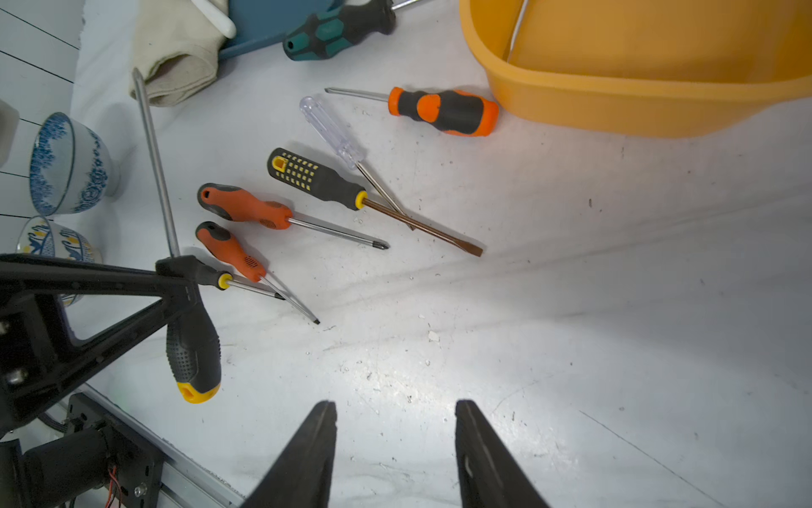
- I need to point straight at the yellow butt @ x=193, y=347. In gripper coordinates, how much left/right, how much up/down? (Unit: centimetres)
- left: 11.5 centimetres, then down: 2.9 centimetres
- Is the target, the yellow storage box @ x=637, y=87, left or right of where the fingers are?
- right
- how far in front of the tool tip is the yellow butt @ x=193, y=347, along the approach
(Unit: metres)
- approx. 0.059 metres
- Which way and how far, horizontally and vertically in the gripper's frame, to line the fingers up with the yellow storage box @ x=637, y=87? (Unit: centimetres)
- right: 9.9 centimetres, then up: 9.3 centimetres
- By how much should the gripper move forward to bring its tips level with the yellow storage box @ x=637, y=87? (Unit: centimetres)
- approx. 7.1 centimetres
